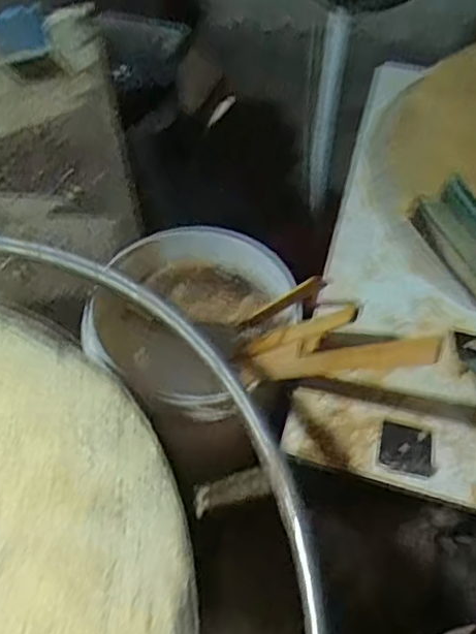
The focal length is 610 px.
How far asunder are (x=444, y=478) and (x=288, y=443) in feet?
0.57

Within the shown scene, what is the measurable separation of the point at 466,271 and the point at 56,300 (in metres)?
0.64

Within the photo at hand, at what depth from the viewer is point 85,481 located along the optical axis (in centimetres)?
50.1

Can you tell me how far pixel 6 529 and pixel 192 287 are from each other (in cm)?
50.6

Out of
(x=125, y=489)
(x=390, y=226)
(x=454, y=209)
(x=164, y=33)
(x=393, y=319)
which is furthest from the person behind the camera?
(x=164, y=33)

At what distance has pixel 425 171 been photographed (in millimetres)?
1049

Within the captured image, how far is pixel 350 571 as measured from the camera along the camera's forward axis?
129.4cm

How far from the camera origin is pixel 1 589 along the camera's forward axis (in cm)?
45.4

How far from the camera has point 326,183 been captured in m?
1.69

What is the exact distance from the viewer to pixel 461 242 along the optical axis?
706 mm

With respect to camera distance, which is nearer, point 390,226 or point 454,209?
point 454,209

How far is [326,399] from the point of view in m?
0.74

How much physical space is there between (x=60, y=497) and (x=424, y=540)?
3.224ft

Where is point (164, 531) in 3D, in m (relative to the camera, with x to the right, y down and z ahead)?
(-0.057, 0.166, 0.477)

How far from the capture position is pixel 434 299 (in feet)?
2.71

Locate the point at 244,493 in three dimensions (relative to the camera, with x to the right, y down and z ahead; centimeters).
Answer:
(0.5, 14.9, 52.4)

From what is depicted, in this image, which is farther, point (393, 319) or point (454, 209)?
point (393, 319)

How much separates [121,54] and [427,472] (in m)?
0.77

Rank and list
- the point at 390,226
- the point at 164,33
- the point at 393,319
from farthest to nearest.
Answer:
1. the point at 164,33
2. the point at 390,226
3. the point at 393,319

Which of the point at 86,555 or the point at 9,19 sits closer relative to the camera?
the point at 86,555

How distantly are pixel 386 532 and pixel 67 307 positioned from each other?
0.79 metres

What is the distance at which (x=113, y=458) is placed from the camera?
512mm

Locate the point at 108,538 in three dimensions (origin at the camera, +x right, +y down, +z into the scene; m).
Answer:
(-0.100, 0.171, 0.475)
